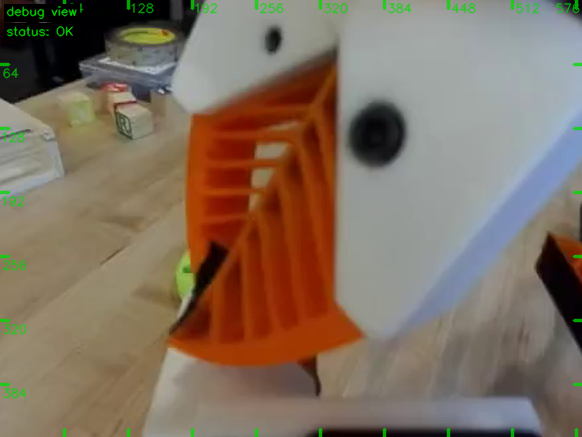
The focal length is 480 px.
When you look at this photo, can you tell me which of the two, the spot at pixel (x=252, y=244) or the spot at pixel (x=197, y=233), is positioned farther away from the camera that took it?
The spot at pixel (x=197, y=233).
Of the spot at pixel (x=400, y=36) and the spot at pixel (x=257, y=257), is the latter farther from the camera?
Yes.
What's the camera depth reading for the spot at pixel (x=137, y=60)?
69.3cm.
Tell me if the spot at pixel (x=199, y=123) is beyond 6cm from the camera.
Yes.
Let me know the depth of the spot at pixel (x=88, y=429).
29.4cm.
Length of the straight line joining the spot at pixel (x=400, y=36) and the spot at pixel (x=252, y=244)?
6.0cm.
